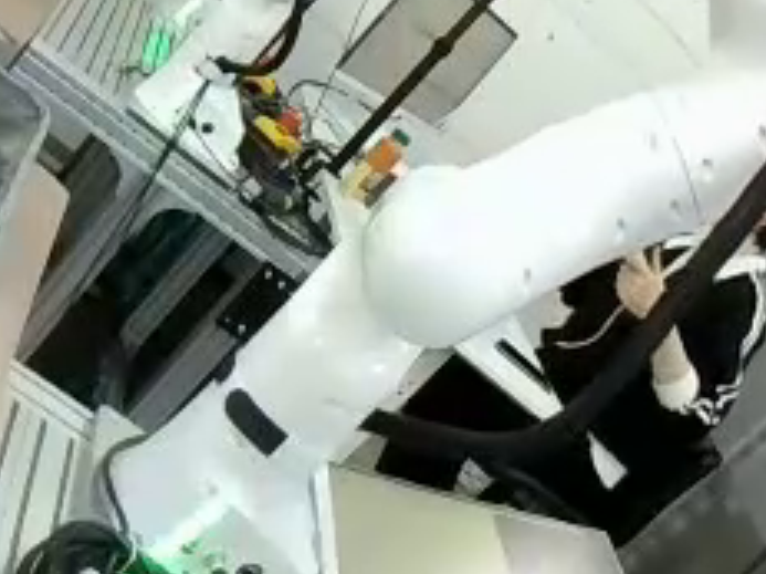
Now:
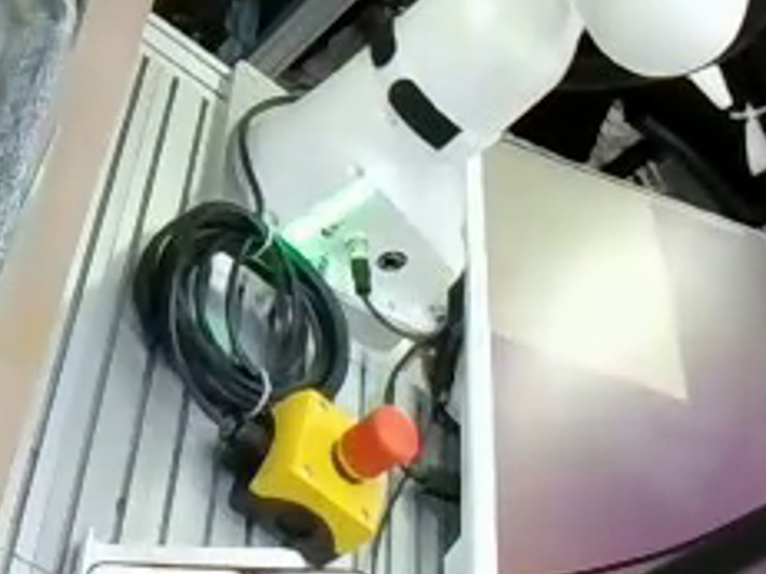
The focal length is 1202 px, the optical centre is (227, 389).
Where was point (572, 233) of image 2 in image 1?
[418, 538]
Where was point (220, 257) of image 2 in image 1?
[89, 572]
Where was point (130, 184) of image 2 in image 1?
[5, 511]
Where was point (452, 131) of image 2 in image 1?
[281, 436]
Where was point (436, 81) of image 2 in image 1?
[266, 391]
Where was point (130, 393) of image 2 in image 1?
out of view
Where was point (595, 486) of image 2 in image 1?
out of view
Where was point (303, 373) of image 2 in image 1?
out of view
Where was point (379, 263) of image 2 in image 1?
out of view
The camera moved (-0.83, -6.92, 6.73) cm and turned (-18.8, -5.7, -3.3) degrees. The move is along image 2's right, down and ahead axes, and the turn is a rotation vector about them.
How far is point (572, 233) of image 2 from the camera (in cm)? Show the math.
Same point in image 1: (418, 538)
Lens distortion: too large to triangulate
Depth ≈ 103.9 cm
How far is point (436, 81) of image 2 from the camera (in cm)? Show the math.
Same point in image 1: (266, 391)
Lens distortion: too large to triangulate
Depth ≈ 79.1 cm
